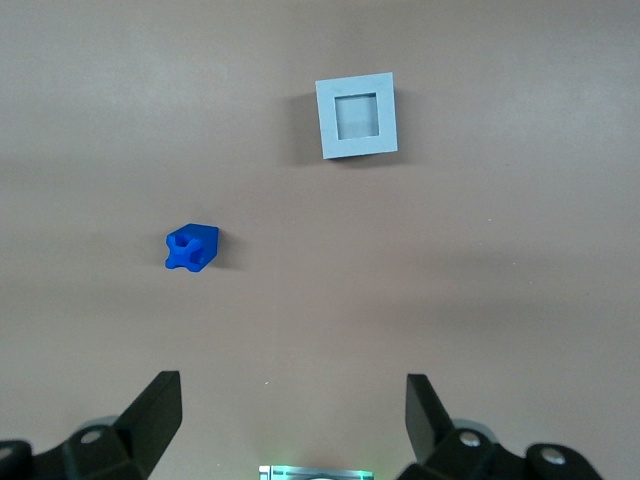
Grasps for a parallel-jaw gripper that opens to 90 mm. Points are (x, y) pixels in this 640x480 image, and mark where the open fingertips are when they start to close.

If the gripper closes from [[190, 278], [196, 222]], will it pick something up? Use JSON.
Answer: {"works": true}

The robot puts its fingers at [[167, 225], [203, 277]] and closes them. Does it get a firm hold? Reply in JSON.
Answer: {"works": true}

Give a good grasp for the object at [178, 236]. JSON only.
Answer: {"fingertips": [[167, 228], [208, 271]]}

